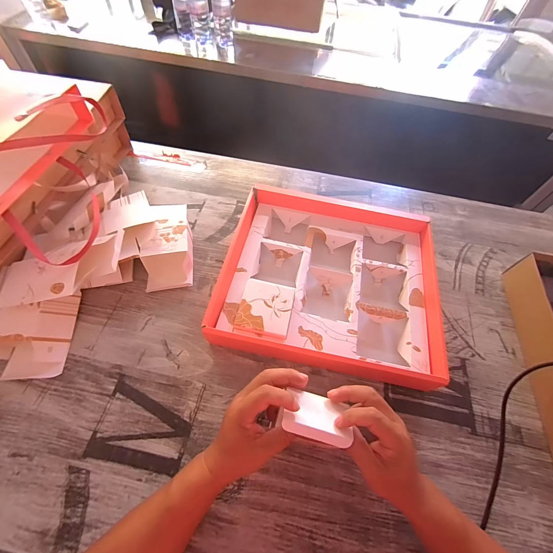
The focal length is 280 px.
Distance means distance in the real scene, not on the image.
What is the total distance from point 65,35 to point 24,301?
1.057m

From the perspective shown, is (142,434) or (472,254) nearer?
(142,434)

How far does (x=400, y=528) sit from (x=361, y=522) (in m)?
0.052

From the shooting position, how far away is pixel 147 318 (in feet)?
1.654

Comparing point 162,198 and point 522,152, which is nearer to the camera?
point 162,198

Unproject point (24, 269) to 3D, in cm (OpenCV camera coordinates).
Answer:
(-41.2, -1.1, 46.0)

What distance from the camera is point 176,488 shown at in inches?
12.58

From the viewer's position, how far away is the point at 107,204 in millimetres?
581

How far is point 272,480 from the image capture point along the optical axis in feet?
1.278

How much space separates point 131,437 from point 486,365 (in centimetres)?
59.0

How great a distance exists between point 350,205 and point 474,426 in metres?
0.444

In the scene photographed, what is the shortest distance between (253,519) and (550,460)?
449mm

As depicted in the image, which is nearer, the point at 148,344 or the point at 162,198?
the point at 148,344

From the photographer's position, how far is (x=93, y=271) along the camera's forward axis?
45.9 centimetres

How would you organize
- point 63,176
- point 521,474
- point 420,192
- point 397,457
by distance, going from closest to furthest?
point 397,457 < point 521,474 < point 63,176 < point 420,192

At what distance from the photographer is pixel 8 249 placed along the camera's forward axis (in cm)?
48.9

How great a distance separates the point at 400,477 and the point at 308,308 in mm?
285

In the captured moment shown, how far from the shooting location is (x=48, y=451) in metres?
0.392

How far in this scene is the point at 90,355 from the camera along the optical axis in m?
0.463

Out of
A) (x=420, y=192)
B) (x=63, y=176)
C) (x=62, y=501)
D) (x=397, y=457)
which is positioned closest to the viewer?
(x=397, y=457)

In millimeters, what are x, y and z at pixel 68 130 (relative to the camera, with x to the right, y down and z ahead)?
(-410, -287, 554)

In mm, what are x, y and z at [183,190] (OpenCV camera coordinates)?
(-228, -210, 685)

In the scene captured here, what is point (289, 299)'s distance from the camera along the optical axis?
47.6cm
